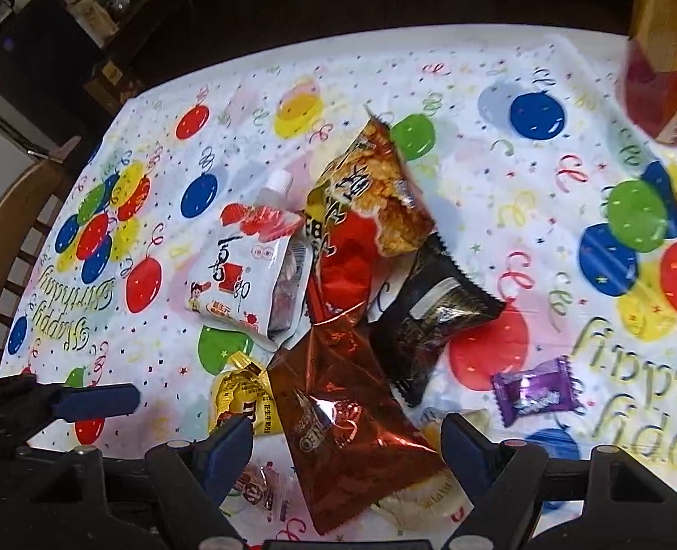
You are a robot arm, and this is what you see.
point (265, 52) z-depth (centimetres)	42
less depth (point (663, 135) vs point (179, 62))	point (663, 135)
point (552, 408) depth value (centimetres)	19
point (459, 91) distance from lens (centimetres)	30
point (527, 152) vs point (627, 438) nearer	point (627, 438)
